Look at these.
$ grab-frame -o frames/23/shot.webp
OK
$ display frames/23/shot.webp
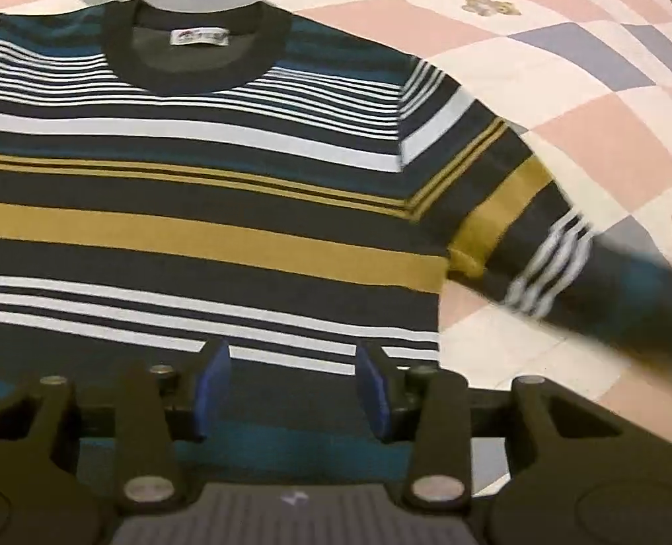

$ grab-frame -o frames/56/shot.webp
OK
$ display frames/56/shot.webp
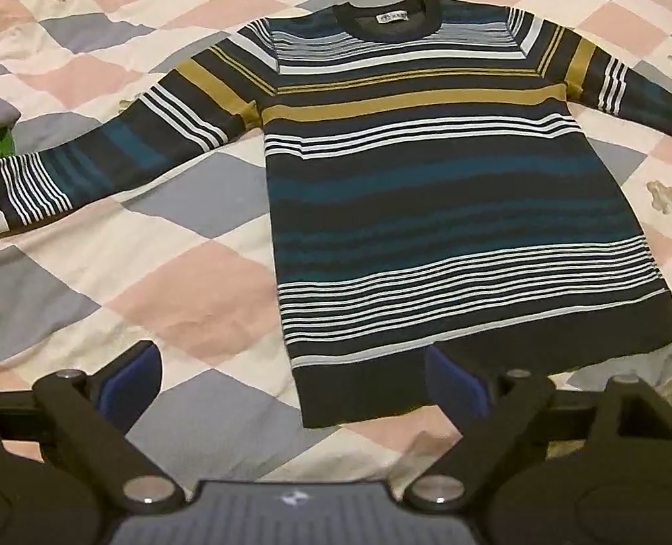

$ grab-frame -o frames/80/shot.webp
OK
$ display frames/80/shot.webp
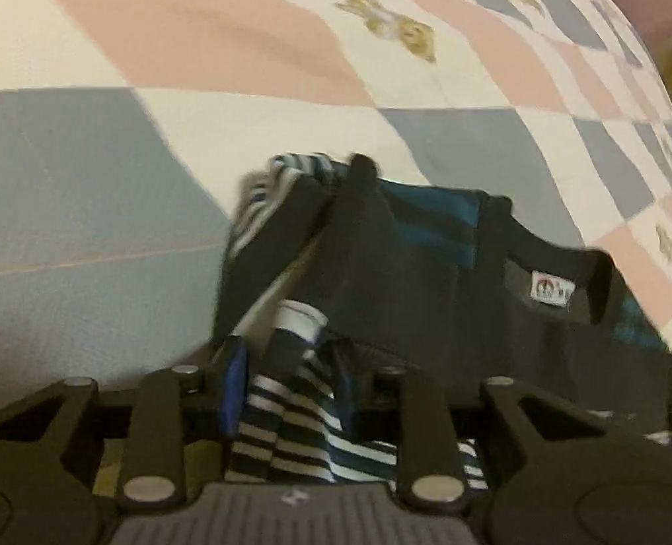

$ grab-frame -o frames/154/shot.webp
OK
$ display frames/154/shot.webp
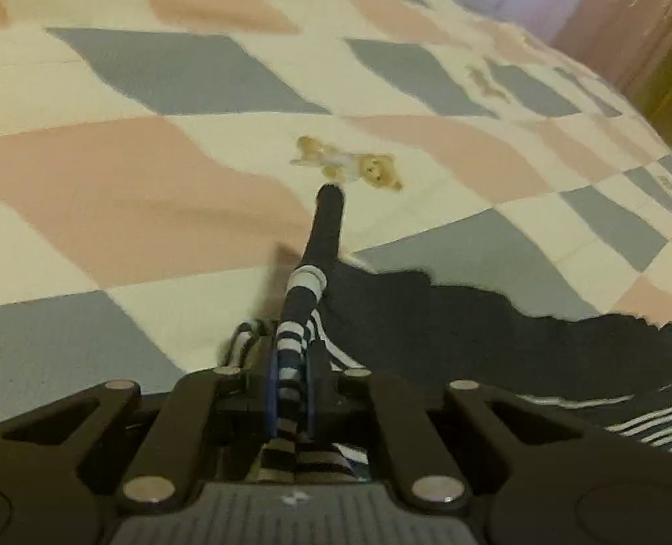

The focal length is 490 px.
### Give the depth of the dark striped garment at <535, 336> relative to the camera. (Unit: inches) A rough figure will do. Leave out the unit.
11

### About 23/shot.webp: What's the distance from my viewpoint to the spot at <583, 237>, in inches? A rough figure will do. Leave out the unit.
16

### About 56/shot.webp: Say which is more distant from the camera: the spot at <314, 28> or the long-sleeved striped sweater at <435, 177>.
spot at <314, 28>

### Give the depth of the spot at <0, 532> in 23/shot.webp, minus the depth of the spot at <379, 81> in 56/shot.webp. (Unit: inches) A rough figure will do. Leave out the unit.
-24

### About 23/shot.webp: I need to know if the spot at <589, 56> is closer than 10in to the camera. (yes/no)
no

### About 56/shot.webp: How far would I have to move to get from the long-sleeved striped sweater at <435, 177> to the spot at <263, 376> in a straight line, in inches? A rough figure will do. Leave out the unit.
12

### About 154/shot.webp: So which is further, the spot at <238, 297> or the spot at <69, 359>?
spot at <238, 297>

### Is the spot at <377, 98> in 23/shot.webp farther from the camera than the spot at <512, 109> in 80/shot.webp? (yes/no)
yes

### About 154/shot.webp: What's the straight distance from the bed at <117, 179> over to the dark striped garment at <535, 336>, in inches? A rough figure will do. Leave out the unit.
10

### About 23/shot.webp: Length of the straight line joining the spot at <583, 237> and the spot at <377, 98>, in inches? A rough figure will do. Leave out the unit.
9

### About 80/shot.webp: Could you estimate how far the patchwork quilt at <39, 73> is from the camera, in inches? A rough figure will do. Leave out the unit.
5

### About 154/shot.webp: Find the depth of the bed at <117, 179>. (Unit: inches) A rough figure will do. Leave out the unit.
9

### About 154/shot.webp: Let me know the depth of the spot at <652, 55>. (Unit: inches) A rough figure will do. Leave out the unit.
59

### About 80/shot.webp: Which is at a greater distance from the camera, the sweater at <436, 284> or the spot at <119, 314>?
sweater at <436, 284>

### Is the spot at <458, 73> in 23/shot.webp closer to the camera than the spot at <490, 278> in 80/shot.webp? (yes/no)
no

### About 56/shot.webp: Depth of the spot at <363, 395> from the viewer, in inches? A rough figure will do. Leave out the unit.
18

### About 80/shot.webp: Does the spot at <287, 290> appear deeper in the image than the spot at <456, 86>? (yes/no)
no

